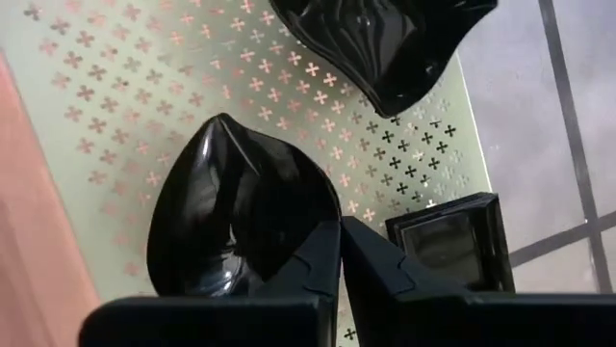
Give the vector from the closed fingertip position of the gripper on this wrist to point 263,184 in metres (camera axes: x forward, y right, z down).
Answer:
(0.031, -0.033, -0.014)

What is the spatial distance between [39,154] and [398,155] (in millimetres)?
182

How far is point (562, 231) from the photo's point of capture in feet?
4.832

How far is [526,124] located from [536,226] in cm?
46.9

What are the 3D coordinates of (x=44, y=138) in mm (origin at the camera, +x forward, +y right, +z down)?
(145, -126, -17)

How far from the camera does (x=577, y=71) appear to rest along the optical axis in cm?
147.3

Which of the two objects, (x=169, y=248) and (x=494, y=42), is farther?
(x=494, y=42)

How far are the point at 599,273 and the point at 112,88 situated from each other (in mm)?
2109

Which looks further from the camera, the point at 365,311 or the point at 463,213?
the point at 463,213

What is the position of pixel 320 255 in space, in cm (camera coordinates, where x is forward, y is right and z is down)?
(7.4, 0.2, 1.9)

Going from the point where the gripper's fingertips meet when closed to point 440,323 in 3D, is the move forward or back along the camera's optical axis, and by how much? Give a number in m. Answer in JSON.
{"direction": "back", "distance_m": 0.069}

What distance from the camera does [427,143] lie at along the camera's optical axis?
18.7 centimetres

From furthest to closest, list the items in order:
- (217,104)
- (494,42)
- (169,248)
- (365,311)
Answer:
(494,42) → (217,104) → (169,248) → (365,311)

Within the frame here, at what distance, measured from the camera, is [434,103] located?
18.6 cm

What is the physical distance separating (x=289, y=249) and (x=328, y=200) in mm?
28

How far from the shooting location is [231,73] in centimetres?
16.3

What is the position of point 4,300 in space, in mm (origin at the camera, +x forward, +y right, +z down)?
(146, -145, 59)

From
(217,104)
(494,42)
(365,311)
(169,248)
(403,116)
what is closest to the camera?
(365,311)

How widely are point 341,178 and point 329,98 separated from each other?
0.147ft

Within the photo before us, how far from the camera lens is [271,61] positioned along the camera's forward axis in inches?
6.57

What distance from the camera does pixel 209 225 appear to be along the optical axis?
138 mm

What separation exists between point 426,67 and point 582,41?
1.894 m

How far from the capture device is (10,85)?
0.142m

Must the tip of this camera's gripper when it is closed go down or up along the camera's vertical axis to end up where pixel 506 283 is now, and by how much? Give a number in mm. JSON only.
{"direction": "down", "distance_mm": 42}

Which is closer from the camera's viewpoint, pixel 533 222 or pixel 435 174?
pixel 435 174

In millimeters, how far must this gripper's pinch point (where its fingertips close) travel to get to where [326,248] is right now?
31

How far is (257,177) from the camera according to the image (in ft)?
0.459
